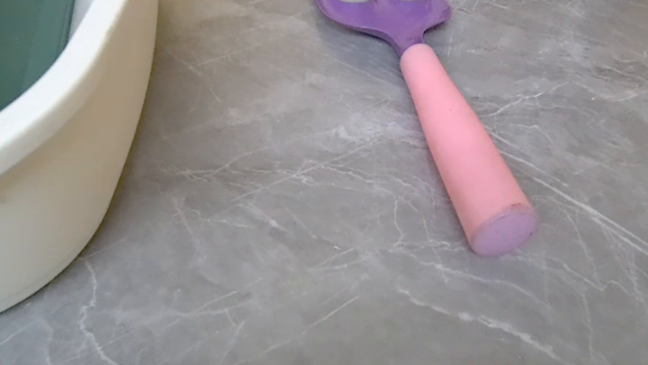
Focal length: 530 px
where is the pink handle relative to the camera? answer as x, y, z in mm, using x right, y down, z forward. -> 52, 6, 191
